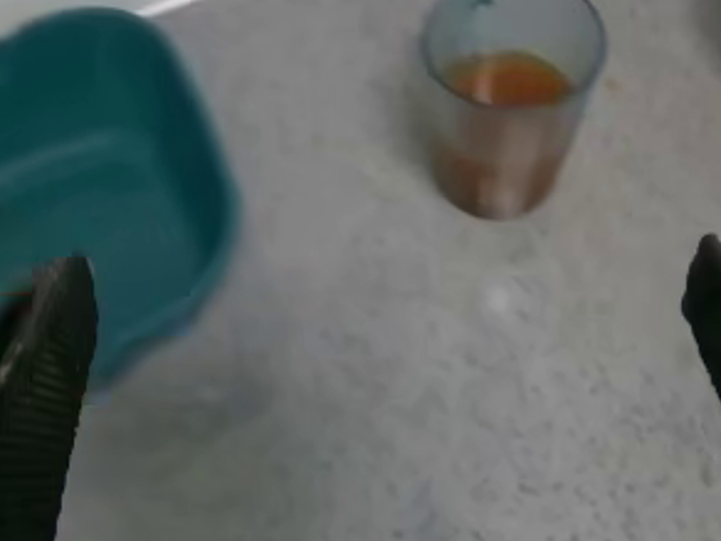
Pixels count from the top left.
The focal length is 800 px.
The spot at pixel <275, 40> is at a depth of 52.9 cm.
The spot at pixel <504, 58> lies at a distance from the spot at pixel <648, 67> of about 12.8 cm.
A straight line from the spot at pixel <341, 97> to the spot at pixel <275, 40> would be 6.7 cm long.
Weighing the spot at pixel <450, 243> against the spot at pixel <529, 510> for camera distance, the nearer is the spot at pixel <529, 510>.
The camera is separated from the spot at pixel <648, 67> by 49.6 cm.
